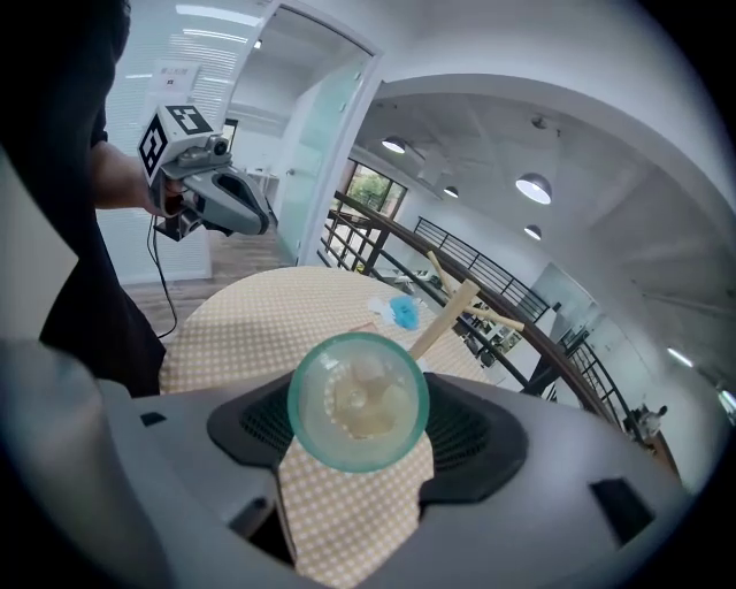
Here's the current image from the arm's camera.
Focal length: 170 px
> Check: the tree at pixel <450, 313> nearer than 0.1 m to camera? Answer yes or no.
no
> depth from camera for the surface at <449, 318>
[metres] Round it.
0.2
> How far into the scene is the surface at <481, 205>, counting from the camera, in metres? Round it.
4.9
